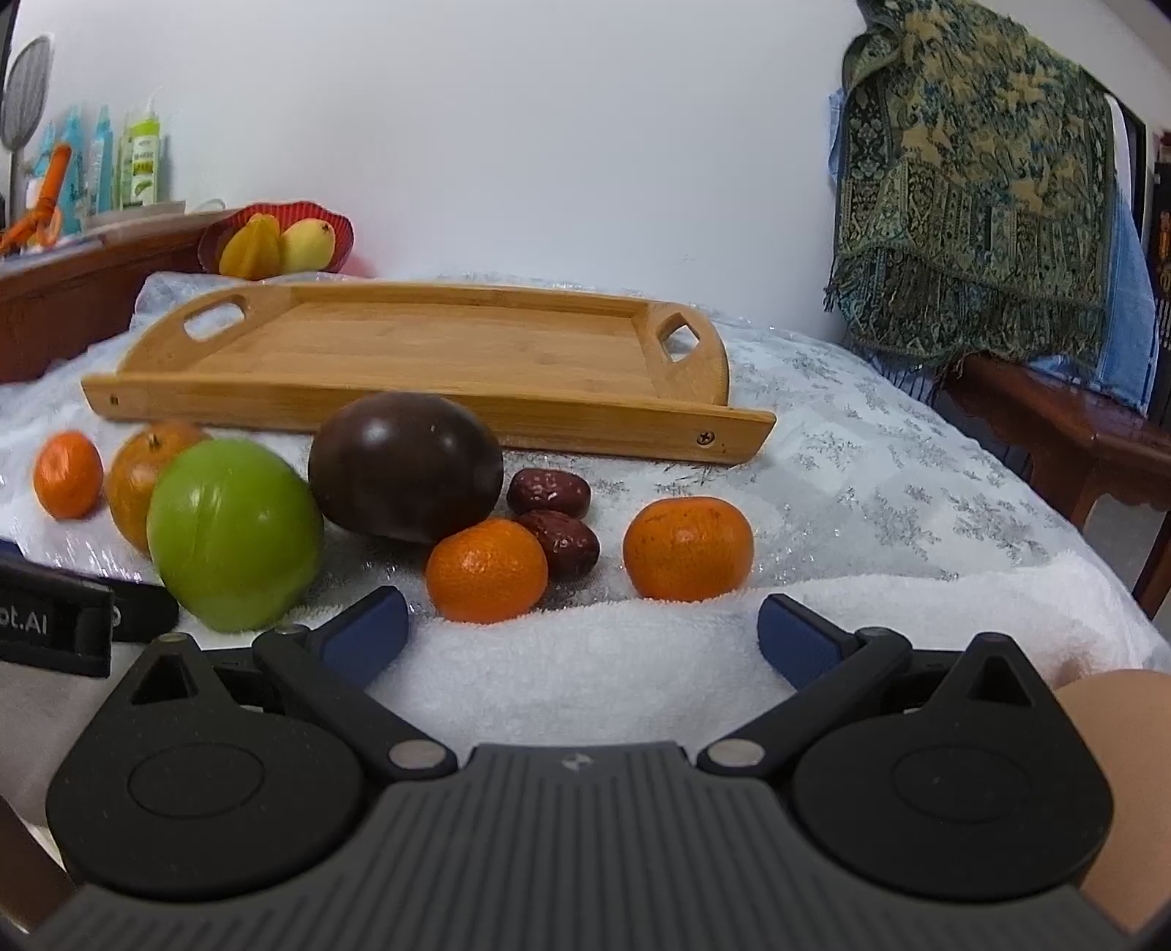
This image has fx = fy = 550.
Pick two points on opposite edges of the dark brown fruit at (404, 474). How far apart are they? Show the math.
Physical size ≈ 4.4 cm
Edge pixels: (393, 537), (419, 393)
Apparent size = √((419 − 393)² + (537 − 393)²) = 146 px
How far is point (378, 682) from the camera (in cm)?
12.0
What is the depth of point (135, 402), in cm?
22.6
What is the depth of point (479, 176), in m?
0.707
